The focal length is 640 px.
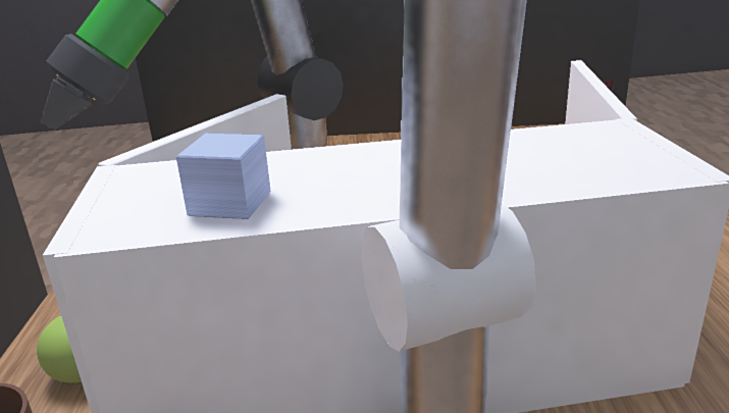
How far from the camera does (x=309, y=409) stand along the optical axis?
0.51 metres

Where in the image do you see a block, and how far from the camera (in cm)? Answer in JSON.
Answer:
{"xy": [224, 175], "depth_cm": 44.5}

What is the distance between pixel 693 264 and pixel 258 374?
13.97 inches

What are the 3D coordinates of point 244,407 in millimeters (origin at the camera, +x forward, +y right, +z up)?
(499, -93, -156)

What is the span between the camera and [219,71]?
1.14 m

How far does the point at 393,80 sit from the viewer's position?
1.16m

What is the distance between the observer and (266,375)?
19.24 inches

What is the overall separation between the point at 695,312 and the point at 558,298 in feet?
0.42

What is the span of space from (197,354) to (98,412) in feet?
0.30

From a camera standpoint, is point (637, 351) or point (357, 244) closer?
point (357, 244)

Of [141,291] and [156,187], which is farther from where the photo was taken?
[156,187]

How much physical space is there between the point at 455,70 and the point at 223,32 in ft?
2.97

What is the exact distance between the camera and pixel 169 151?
2.027 ft

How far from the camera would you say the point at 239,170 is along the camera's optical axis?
0.44 m

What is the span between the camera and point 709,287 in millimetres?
521

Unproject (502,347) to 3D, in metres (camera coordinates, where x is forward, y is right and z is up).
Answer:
(0.511, 0.111, -0.113)

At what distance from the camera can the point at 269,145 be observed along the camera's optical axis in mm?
736
